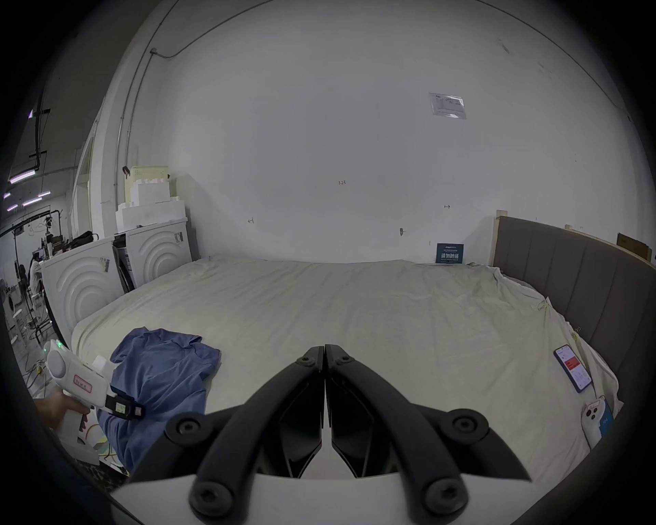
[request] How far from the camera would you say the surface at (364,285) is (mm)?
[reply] 783 mm or so.
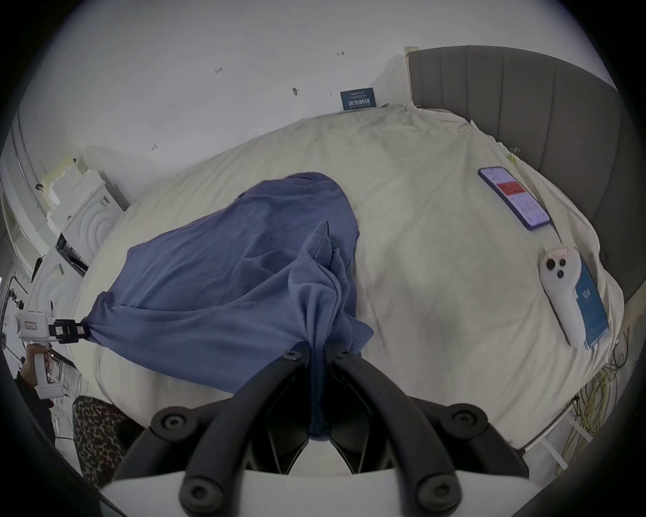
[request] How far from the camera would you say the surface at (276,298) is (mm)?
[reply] 206 mm or so.
